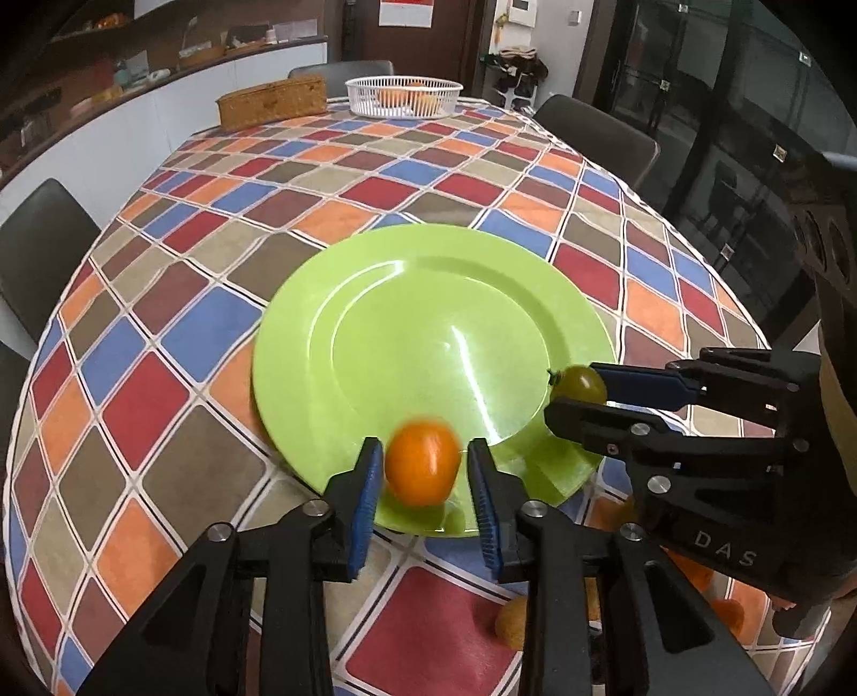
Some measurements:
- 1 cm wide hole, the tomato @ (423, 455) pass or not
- no
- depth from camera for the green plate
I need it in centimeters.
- Approximately 20.5 cm.
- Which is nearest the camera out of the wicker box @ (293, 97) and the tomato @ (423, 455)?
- The tomato is the nearer one.
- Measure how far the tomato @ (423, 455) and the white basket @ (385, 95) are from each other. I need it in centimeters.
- Around 69.0 cm, point to point.
